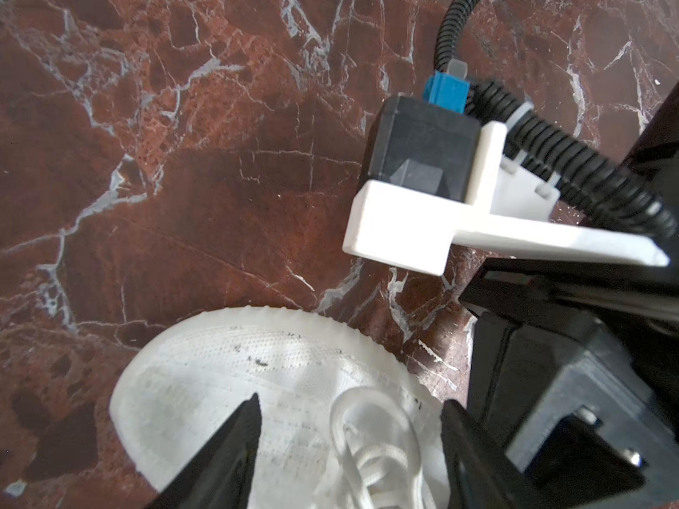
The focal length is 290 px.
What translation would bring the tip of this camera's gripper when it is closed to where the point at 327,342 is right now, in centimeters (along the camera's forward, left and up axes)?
(4.4, 0.8, 1.1)

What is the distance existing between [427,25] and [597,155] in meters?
0.189

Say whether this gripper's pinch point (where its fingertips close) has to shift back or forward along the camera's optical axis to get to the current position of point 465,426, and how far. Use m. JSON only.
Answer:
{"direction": "back", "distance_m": 0.017}

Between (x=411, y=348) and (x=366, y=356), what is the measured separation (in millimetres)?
43

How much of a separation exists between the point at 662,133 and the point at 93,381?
260 millimetres

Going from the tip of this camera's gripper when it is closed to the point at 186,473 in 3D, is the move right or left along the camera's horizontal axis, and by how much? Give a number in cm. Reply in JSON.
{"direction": "left", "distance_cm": 3.7}

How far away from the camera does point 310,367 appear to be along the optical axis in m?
0.127

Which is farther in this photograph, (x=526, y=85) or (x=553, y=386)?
(x=526, y=85)

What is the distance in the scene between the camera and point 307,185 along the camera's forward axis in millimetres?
171

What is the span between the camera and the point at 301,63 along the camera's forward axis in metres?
0.181

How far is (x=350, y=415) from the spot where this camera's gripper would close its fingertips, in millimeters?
35

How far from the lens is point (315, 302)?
16.3 centimetres

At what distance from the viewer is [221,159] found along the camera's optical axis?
161 millimetres

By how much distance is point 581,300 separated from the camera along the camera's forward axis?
9.3 centimetres

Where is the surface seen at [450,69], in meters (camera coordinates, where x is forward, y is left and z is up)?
(0.093, -0.037, 0.057)

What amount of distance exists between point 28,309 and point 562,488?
22.8 centimetres

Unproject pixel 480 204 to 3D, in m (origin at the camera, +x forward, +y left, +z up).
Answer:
(0.079, -0.040, 0.013)

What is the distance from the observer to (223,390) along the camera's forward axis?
12.1cm

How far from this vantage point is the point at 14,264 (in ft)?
0.439

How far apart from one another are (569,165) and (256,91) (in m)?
0.162

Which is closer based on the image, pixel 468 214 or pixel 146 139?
pixel 468 214

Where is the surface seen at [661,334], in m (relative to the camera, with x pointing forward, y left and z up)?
(0.076, -0.090, -0.021)

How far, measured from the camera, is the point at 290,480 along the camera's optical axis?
0.117m

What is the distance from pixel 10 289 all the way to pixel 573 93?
392 millimetres

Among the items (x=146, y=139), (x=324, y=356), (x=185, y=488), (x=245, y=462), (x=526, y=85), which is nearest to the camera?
(x=185, y=488)

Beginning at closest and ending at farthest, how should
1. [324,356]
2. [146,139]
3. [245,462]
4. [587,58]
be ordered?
[245,462], [324,356], [146,139], [587,58]

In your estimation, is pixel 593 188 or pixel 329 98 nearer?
pixel 593 188
